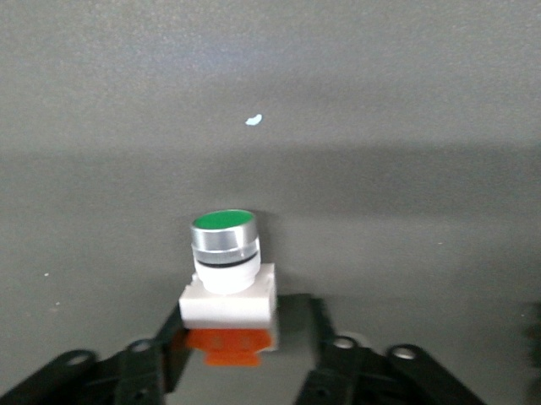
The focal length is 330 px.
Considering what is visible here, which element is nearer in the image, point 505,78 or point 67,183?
point 505,78

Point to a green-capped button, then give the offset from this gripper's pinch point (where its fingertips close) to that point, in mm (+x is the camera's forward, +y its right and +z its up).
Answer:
(226, 274), offset (-36, -8, 35)

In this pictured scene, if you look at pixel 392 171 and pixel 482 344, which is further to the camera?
pixel 482 344

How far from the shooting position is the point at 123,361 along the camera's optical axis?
0.109 meters

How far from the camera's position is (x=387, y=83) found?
0.415 feet

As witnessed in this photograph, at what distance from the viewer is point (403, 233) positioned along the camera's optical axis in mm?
146

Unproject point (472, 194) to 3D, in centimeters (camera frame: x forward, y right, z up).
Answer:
(13.8, 8.5, 0.5)

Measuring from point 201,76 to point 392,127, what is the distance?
7.9cm

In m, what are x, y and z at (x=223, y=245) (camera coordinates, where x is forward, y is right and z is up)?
(0.124, -0.019, -0.015)

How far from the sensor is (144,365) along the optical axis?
104mm

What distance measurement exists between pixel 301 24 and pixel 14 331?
0.214 meters

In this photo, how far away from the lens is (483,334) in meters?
0.159

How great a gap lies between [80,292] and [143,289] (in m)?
0.034

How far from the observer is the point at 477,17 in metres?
0.117

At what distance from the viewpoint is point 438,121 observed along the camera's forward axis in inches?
5.10

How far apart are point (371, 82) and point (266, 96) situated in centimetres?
4.1

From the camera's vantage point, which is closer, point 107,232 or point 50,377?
point 50,377

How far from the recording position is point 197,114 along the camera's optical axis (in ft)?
0.444
